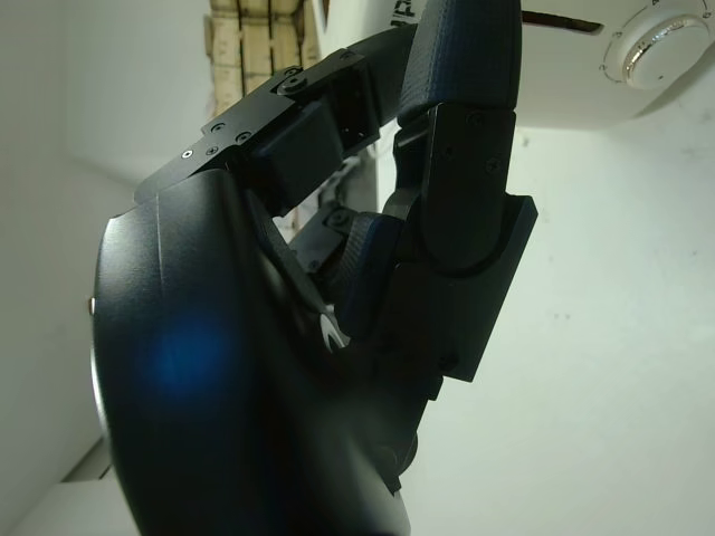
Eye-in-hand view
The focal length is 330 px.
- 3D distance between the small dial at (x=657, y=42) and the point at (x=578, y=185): 4.5 inches.
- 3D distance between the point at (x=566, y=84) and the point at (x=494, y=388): 10.7 inches.
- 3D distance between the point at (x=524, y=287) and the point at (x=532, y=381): 3.0 inches.
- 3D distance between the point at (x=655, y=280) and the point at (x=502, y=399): 7.1 inches.
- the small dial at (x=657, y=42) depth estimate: 4.8 inches.
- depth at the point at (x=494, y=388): 12.7 inches.
